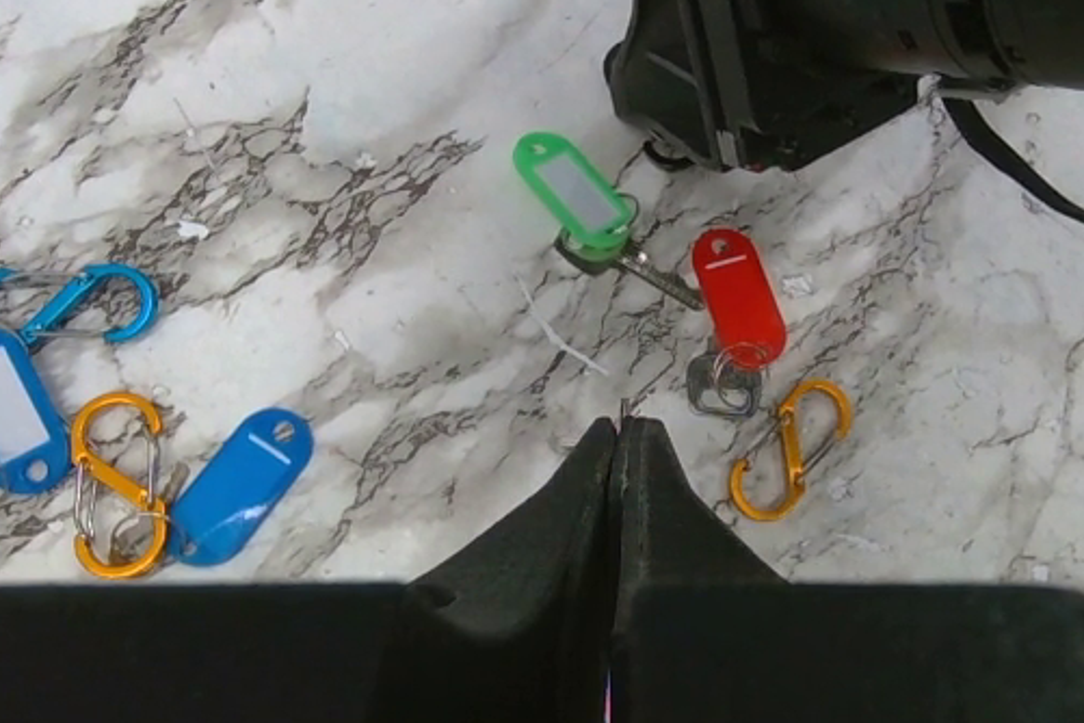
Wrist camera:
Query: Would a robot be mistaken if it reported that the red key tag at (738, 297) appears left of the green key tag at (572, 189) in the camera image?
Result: Yes.
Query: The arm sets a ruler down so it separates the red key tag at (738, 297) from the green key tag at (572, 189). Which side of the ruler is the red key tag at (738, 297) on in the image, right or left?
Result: Right.
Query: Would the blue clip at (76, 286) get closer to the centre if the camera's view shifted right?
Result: No.
